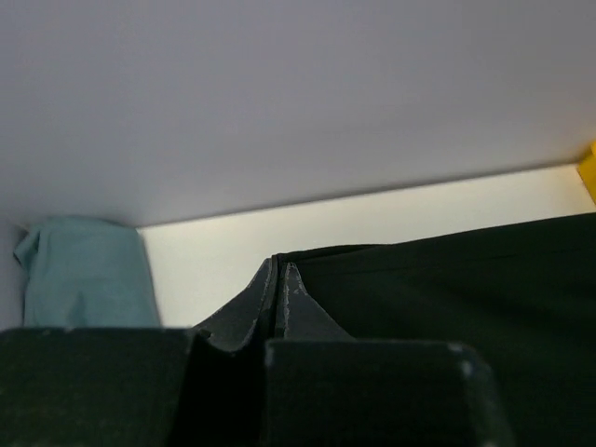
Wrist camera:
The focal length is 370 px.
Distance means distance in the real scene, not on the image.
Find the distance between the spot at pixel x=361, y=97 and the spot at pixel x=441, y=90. approximately 86mm
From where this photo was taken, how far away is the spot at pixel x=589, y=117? approximately 480mm
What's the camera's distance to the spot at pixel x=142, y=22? approximately 233mm
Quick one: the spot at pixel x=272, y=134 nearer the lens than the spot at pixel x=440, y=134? yes
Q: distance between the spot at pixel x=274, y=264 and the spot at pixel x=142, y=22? approximately 197mm
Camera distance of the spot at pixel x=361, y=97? approximately 349mm
